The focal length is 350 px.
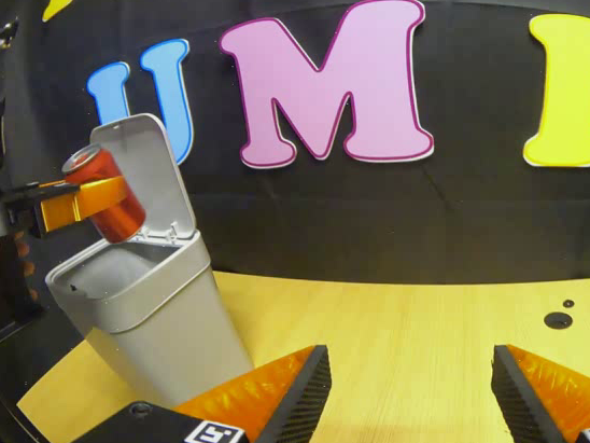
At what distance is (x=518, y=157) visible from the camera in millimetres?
468

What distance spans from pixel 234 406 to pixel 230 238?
699 mm

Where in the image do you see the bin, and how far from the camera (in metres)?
[157,319], 0.379 metres

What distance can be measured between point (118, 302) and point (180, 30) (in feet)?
1.797

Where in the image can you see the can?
[123, 221]

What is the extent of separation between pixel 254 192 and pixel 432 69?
0.420 metres

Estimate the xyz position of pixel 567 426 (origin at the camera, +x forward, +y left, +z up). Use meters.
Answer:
(0.056, -0.069, -0.069)

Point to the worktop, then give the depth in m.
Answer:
(405, 351), 0.522 m

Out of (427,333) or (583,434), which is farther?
(427,333)

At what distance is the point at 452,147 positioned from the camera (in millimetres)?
502

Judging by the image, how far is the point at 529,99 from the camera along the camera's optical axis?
412 millimetres

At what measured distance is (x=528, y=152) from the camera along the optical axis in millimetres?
457

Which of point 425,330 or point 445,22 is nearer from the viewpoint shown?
point 445,22

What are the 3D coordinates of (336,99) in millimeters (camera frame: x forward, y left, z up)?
(522, -58, 223)

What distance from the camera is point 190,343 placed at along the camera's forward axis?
423 mm

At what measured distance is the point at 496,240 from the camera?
0.564m

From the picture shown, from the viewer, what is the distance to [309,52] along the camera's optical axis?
0.494 m

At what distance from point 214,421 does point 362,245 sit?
60.6 cm

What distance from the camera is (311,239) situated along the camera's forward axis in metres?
0.709

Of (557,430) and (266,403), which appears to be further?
(266,403)
